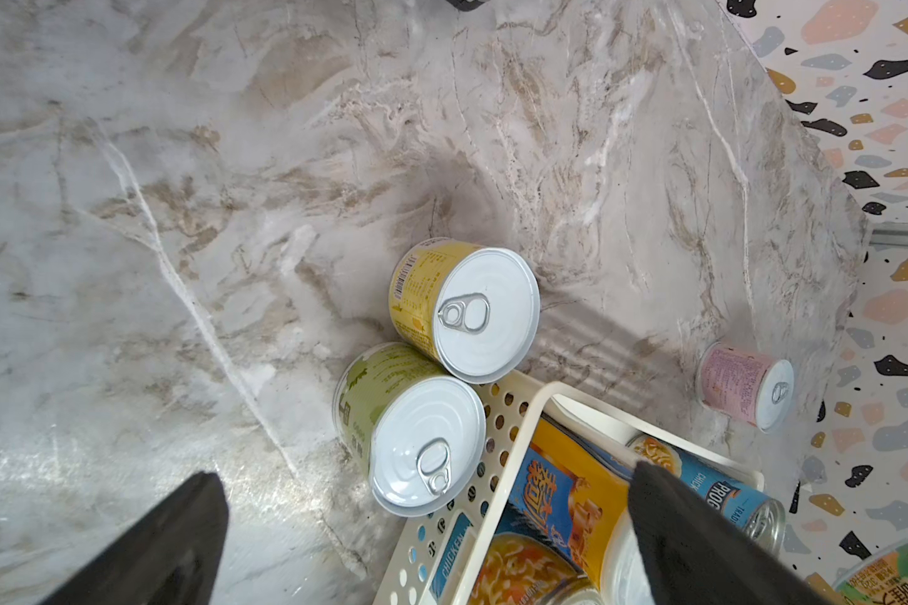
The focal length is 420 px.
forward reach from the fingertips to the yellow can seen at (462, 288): 5.4 in
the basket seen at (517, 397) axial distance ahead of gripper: 5.2 in
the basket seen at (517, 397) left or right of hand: right
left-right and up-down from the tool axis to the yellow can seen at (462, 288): right by 0.8 in, then down by 1.3 in
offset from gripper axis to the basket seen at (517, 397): right by 2.1 in, then down by 4.1 in
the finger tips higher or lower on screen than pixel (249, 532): higher
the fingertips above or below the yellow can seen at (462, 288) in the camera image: below
